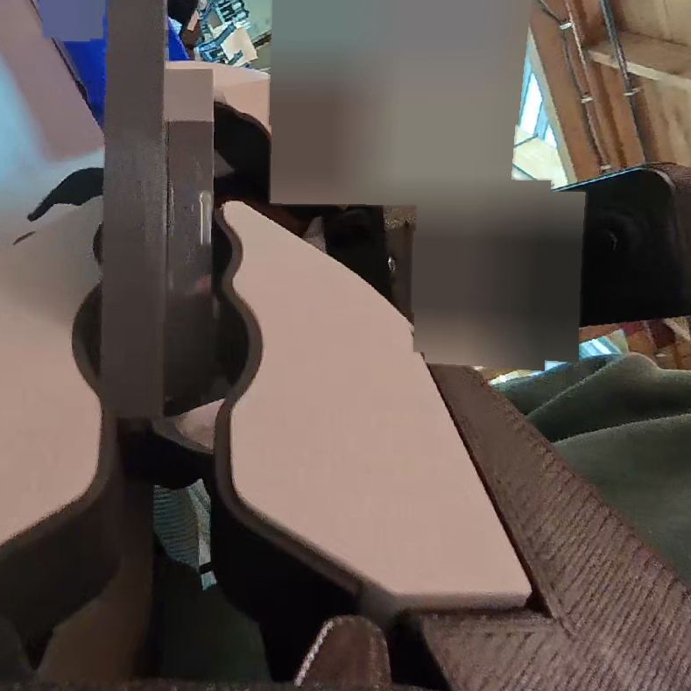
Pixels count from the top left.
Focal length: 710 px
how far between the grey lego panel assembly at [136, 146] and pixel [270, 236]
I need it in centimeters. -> ~3.1 centimeters.
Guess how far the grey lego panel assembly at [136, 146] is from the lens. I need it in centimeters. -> ~8.6 centimeters.
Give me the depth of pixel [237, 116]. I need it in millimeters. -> ~163 millimeters.
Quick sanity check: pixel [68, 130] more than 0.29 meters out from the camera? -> Yep.
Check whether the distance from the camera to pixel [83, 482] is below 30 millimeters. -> Nope.
